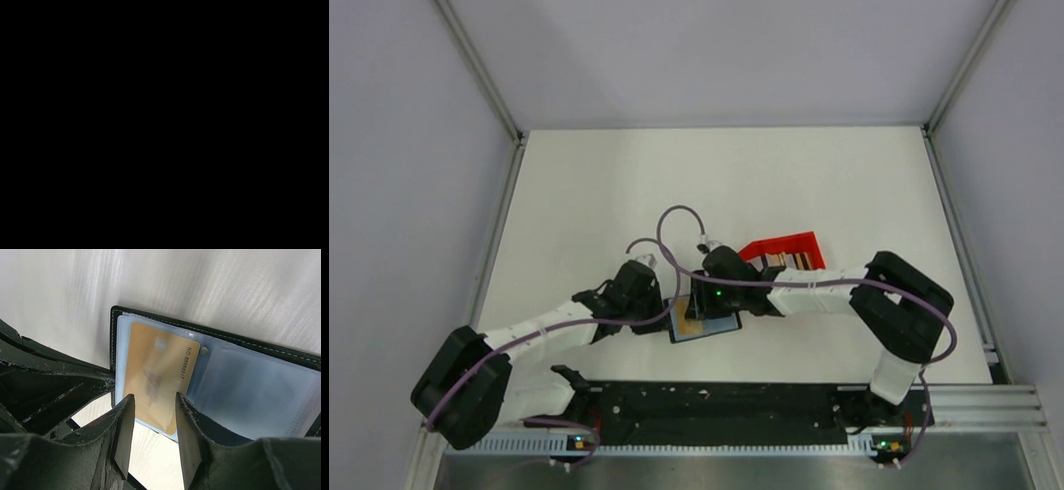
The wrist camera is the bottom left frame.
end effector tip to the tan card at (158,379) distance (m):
0.015
